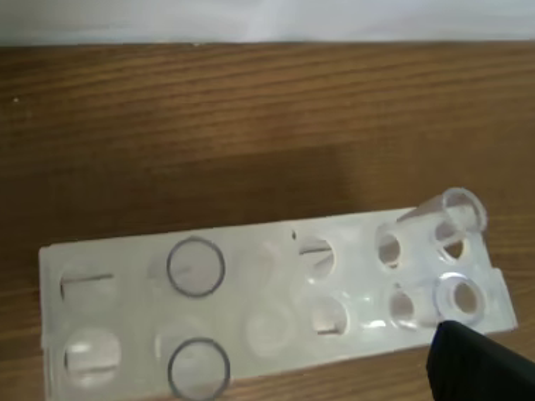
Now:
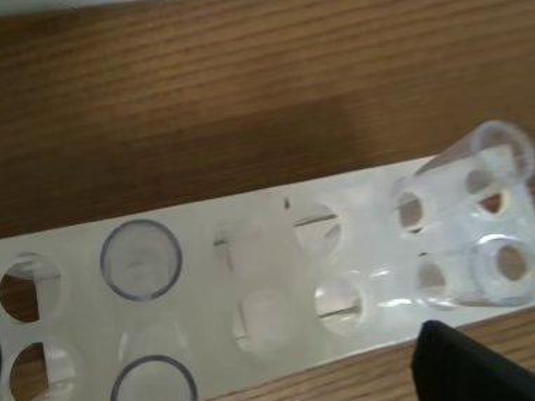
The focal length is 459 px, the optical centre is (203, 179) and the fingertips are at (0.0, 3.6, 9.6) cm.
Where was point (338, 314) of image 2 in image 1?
[321, 333]
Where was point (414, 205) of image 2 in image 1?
[393, 245]
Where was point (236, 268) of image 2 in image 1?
[250, 284]
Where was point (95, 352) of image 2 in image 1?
[138, 339]
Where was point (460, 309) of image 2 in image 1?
[422, 331]
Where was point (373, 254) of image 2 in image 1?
[358, 282]
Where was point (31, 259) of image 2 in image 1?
[85, 261]
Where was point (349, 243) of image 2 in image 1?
[340, 272]
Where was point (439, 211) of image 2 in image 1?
[413, 252]
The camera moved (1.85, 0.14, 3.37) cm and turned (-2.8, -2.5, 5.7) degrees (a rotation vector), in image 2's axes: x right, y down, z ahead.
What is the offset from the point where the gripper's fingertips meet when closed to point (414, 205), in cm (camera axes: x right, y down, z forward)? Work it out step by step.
In image 1: (393, 245)
Lens distortion: small
With the camera's turn undone = (393, 245) rotated by (2.8, 2.5, -5.7) degrees = (421, 203)
Shift in x = 421 - 414 = 7 px, too small to triangulate
Depth ~ 15.0 cm
Right of the camera = (x - centre x) * depth / focal length = (414 - 203) * 15.0 / 459 = 6.9 cm
Down from the camera = (y - centre y) * depth / focal length = (205 - 179) * 15.0 / 459 = 0.8 cm
Offset = (right, down, depth) - fingertips = (6.9, 0.8, 15.0) - (0.0, 3.6, 9.6) = (6.9, -2.8, 5.4) cm
Would the fingertips close on that exact spot? no
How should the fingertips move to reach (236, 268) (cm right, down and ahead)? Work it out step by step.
In image 1: (250, 284)
Lens distortion: small
With the camera's turn undone = (250, 284) rotated by (2.8, 2.5, -5.7) degrees = (279, 255)
Shift in x = 279 - 236 = 43 px
Pixels from centre = 279 - 203 = 76 px
Depth = (focal length * move right - pixels from centre * move ahead) / shift = (459 * 1.85 - 76 * 3.37) / 43 = (849.15 - 256.12) / 43 = 593.03 / 43 = 13.8 cm
Right of the camera = (x - centre x) * depth / focal length = (236 - 203) * 13.8 / 459 = 1.0 cm
Down from the camera = (y - centre y) * depth / focal length = (268 - 179) * 13.8 / 459 = 2.7 cm
Offset = (right, down, depth) - fingertips = (1.0, 2.7, 13.8) - (0.0, 3.6, 9.6) = (1.0, -0.9, 4.2) cm
Would the fingertips close on that exact spot? no
